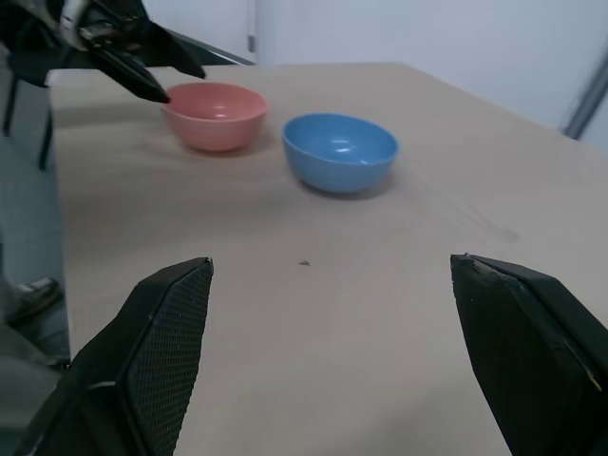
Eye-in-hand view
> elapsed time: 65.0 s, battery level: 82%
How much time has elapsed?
The elapsed time is 65.0 s.
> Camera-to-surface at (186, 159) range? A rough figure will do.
427 mm
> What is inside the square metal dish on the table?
There is no square metal dish in view; the dishes on the table are round bowls.
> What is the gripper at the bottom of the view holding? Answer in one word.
Nothing
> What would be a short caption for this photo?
Two plastic bowls on a table
